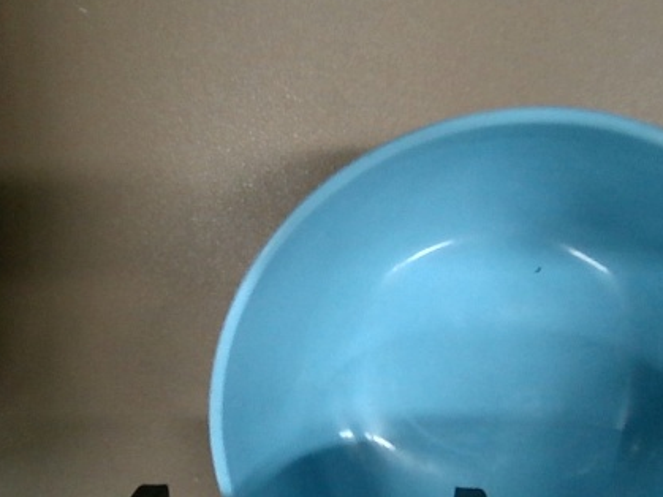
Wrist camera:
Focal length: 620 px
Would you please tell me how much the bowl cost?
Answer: I can't tell from the photo.
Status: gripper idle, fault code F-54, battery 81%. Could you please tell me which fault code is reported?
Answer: Fault code F-54.
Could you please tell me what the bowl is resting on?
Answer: The bowl is on a plain brownish surface.
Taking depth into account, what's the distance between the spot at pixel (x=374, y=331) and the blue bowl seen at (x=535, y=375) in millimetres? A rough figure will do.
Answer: 49 mm
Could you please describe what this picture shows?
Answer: It shows a close view from above of a glossy blue bowl, partly cut off by the frame, on a plain brownish surface, with small dark tips at the bottom edge.
